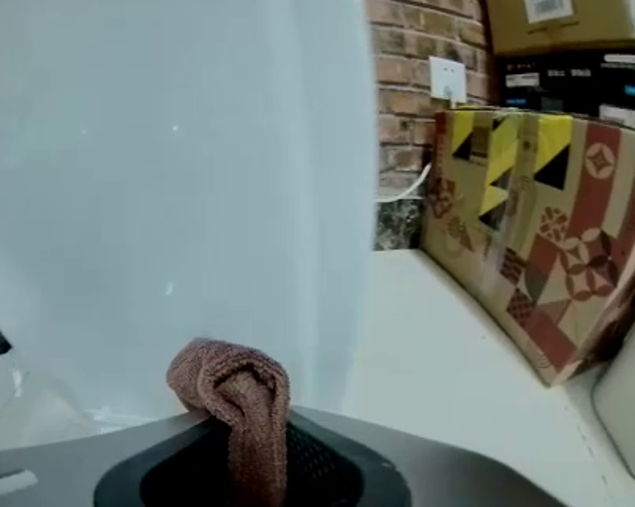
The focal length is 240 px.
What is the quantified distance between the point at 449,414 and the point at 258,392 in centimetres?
26.2

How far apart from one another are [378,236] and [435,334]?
0.886 ft

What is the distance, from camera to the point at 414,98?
464mm

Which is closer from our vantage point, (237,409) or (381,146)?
(237,409)

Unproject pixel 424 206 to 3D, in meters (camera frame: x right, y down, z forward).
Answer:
(0.240, -0.108, 0.544)

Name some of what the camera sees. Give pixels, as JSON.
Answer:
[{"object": "small white sign", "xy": [449, 81]}]

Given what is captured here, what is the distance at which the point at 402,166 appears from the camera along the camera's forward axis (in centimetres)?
52.2

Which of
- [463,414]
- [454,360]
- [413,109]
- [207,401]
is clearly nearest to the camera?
[207,401]

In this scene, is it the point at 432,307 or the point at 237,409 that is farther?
the point at 432,307

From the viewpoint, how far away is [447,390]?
255mm

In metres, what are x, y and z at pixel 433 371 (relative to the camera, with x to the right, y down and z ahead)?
(0.154, 0.143, 0.280)

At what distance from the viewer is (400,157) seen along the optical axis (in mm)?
513

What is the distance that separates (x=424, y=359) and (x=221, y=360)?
11.82 inches

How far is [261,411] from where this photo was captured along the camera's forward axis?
0.070 meters

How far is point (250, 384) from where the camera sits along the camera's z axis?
7.6 cm

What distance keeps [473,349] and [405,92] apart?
0.476 metres

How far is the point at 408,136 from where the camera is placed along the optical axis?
497 mm

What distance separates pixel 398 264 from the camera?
1.712ft
